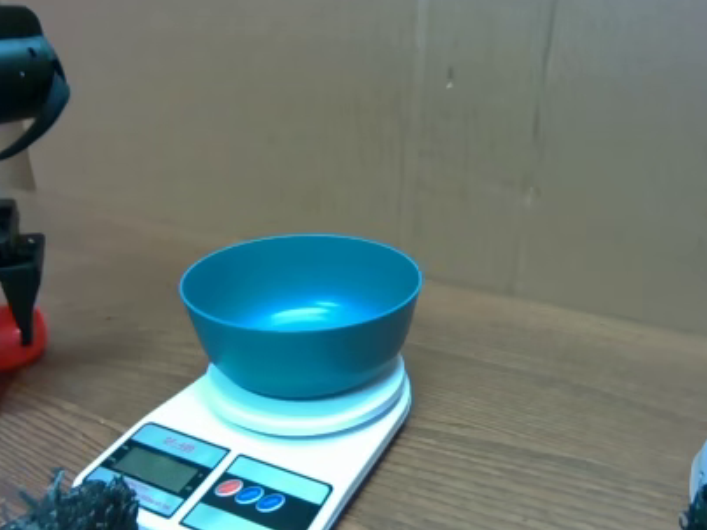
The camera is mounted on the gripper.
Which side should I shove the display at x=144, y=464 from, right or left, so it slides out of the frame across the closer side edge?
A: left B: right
B
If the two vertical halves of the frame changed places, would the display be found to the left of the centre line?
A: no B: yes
A
